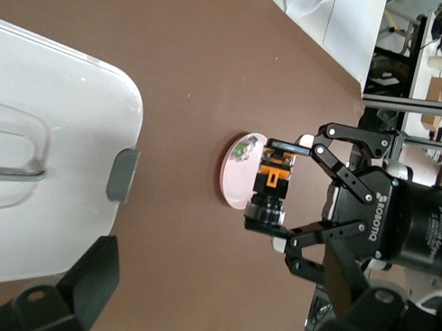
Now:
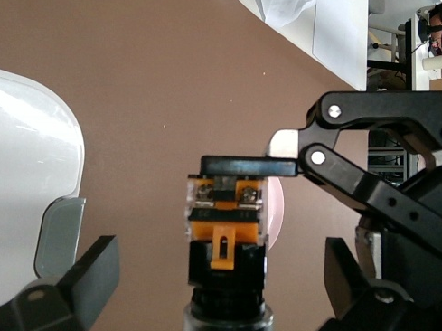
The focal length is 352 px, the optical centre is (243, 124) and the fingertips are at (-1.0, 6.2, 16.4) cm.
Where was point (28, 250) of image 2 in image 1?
[104, 181]
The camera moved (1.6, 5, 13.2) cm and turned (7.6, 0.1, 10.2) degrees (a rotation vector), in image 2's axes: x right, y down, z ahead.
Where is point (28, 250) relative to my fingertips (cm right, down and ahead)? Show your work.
In image 1: (104, 181)
Lens distortion: small
With the camera's turn undone = (104, 181) rotated by (-7.6, -0.1, -10.2) degrees = (115, 255)
Shift in x = 115 - 28 = 87 px
Pixels from centre = 115 - 243 = -128 px
Depth = (focal length × move right - pixels from centre × move ahead) / shift = (352 × 1.6 - (-128) × 13.2) / 87 = (563.2 - (-1689.6)) / 87 = 2252.8 / 87 = 25.9 cm
Right of the camera ≈ -16.0 cm
Down from the camera ≈ 9.5 cm
From the fingertips = (right, down, depth) - fingertips = (-16.0, 9.5, 25.9) - (-1.0, 6.2, 16.4) = (-15.0, 3.3, 9.5) cm
Between the fingers? no
